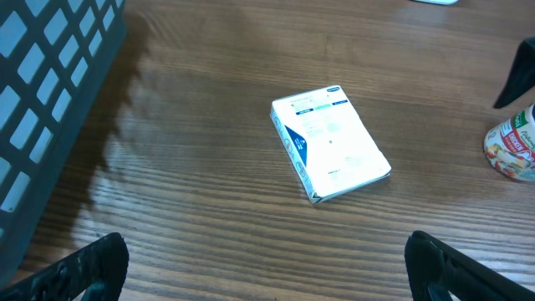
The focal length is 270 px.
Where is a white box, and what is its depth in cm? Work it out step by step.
Position in the image: (338, 160)
Edge pixels: (290, 157), (362, 123)
Span in the image = sqrt((362 - 290)^2 + (157 - 123)^2) = 80 px
Real span ≈ 8.0 cm
Depth = focal length * real span / span in the image = 270 * 8.0 / 80 = 27.0 cm
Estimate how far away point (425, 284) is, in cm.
8.1
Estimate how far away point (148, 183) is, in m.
0.246
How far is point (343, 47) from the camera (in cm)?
35.9
